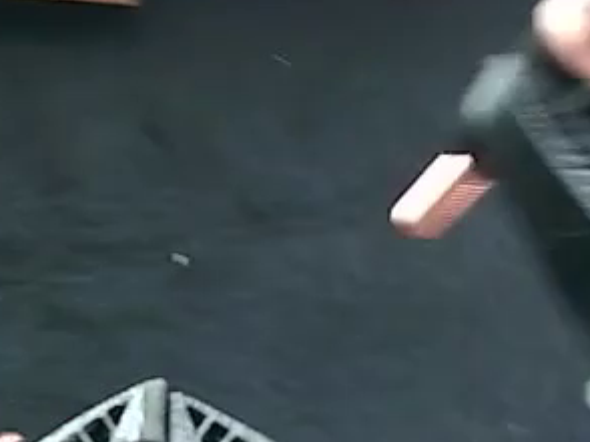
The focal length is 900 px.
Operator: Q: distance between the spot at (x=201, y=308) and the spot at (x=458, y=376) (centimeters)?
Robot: 10.8 cm
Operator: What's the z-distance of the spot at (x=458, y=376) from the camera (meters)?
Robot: 0.366 m
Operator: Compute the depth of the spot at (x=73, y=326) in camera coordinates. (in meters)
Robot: 0.346 m
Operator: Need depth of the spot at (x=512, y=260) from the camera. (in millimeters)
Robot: 414 mm
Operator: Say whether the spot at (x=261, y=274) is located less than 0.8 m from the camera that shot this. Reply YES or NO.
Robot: YES
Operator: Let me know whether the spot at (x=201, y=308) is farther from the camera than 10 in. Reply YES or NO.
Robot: YES
